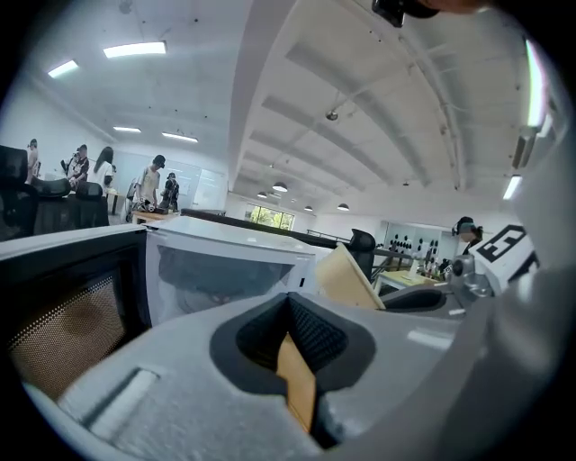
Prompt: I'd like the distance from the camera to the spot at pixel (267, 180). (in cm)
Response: It's about 649 cm away.

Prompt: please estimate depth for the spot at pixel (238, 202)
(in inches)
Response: That's 242 in.

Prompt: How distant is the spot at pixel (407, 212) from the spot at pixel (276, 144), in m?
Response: They're about 5.40 m apart.

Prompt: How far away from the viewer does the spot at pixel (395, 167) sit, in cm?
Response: The camera is 362 cm from the spot at pixel (395, 167).

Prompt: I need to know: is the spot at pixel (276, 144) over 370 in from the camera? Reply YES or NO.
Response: NO.

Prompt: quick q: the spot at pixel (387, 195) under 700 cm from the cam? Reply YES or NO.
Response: YES.

